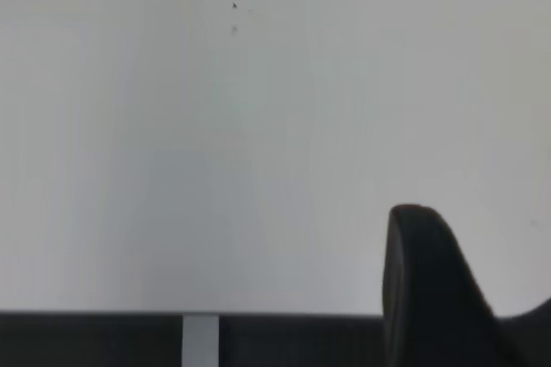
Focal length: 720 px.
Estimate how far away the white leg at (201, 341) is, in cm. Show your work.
Real size: about 5.8 cm
Edge pixels: (183, 341), (218, 341)
Size in the image = 218 - 183 = 35 px
Distance from the camera = focal length * real size / size in the image = 720 * 5.8 / 35 = 119.3 cm
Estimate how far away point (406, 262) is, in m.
0.103
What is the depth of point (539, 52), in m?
0.542
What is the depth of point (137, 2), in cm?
57.2
